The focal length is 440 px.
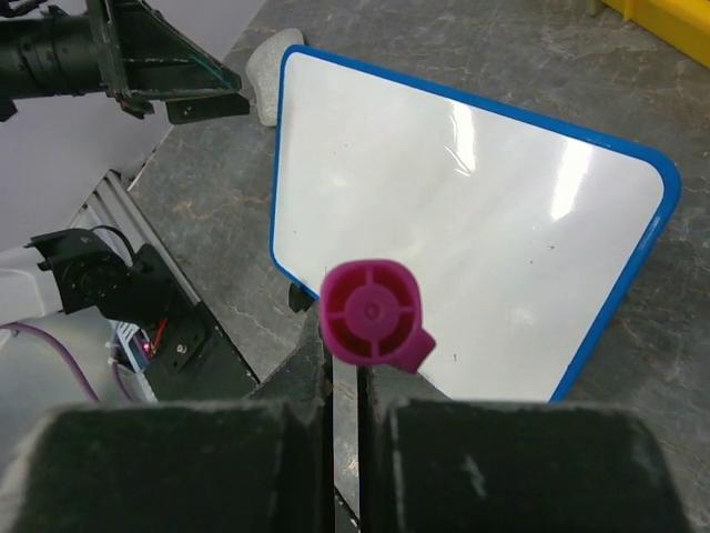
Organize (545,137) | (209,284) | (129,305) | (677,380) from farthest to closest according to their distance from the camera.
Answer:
(209,284) → (129,305) → (677,380) → (545,137)

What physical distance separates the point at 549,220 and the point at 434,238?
8.0cm

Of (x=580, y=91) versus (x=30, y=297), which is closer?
(x=580, y=91)

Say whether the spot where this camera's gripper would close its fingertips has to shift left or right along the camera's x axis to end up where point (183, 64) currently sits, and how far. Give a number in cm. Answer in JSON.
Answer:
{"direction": "left", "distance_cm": 12.4}

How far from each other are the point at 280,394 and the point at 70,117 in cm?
73.4

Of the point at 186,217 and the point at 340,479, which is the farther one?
the point at 186,217

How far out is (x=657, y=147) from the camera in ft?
1.084

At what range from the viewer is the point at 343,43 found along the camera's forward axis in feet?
1.760

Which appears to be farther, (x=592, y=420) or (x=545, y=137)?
(x=545, y=137)

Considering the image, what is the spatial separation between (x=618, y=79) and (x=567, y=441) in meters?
0.423

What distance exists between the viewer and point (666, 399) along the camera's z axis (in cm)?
28.3

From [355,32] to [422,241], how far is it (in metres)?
0.357

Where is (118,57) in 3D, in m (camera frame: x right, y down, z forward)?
(-0.164, -0.147, 0.300)

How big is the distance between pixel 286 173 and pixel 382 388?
336 millimetres

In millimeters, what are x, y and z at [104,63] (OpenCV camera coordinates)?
(-183, -150, 316)

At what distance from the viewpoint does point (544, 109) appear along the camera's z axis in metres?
0.384

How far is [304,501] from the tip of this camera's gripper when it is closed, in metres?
0.101

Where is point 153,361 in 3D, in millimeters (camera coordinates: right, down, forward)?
(-241, 114, 521)

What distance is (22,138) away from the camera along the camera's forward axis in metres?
0.616

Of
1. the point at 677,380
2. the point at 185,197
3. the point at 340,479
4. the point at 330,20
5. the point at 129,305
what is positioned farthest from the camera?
the point at 185,197

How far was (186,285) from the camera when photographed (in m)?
0.541

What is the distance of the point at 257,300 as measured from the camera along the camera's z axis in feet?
1.575

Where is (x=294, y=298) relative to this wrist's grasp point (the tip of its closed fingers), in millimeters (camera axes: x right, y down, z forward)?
(-54, 12, 272)

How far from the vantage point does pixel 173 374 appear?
1.640 ft

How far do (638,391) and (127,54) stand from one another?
1.409 feet

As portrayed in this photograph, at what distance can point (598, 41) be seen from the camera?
1.241 feet

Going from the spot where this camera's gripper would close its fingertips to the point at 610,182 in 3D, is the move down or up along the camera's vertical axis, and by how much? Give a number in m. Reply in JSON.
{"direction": "up", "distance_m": 0.059}
